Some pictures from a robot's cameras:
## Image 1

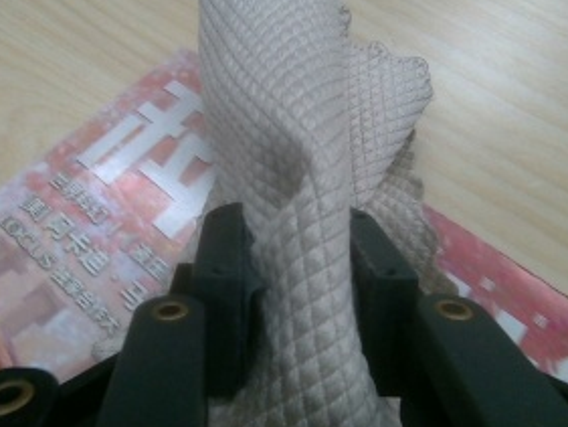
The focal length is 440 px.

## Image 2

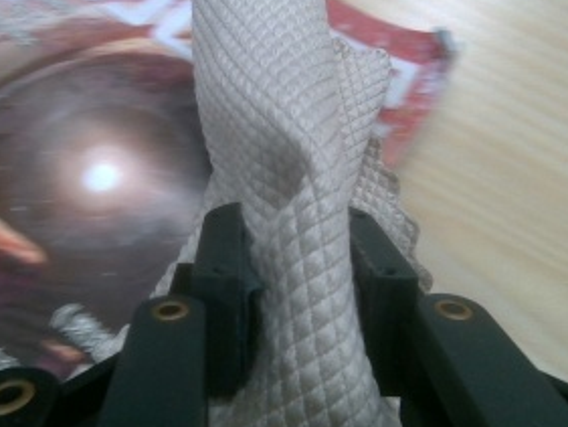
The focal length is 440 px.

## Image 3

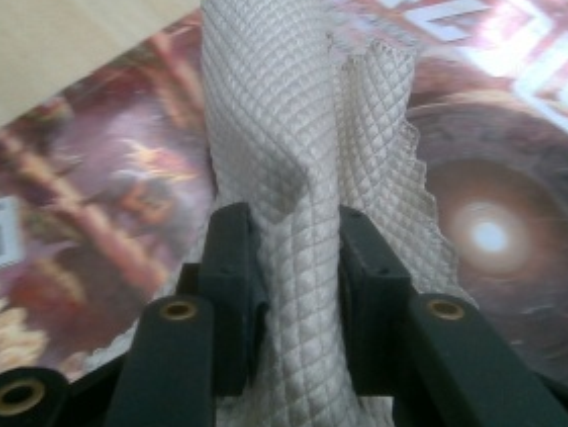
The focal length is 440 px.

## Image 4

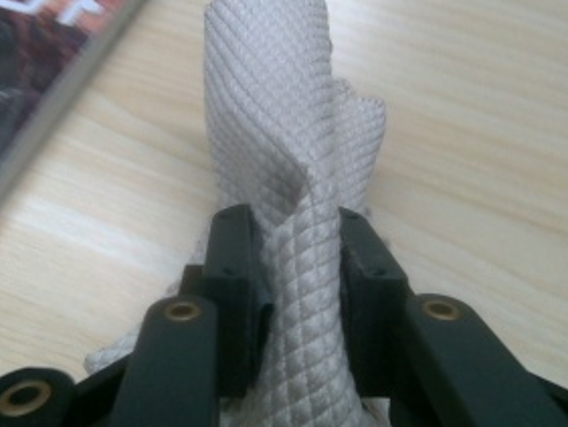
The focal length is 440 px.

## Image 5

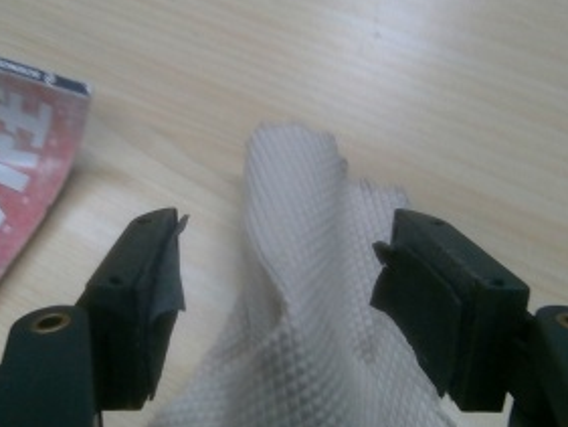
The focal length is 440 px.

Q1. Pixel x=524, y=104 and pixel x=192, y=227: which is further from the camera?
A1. pixel x=524, y=104

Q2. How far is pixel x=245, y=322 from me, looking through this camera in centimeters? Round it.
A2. 16 cm

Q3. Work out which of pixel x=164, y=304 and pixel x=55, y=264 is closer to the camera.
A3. pixel x=164, y=304

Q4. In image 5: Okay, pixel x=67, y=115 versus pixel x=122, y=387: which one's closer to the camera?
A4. pixel x=122, y=387

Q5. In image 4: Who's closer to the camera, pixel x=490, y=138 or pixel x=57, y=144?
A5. pixel x=57, y=144

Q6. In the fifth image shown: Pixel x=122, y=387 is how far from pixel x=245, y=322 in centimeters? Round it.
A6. 9 cm

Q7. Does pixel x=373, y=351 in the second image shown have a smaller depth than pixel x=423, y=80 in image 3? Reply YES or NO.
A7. YES

